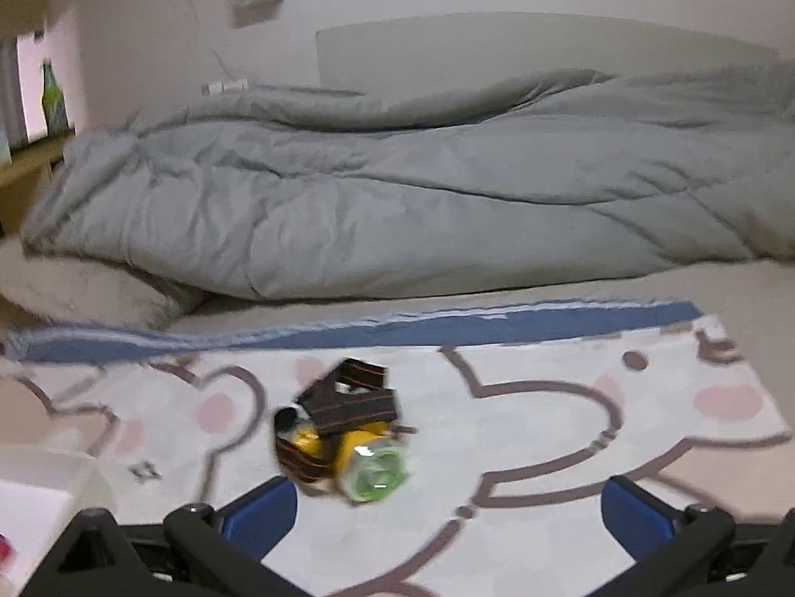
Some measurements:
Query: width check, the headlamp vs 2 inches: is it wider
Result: yes
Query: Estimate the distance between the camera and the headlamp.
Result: about 12.9 inches
